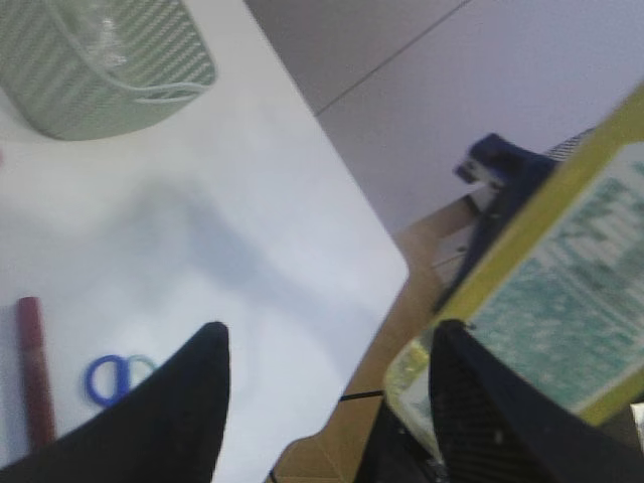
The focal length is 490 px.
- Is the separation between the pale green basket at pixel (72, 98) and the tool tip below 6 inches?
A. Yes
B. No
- B. No
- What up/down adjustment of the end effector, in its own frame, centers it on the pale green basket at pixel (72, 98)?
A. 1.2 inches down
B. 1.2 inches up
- B. 1.2 inches up
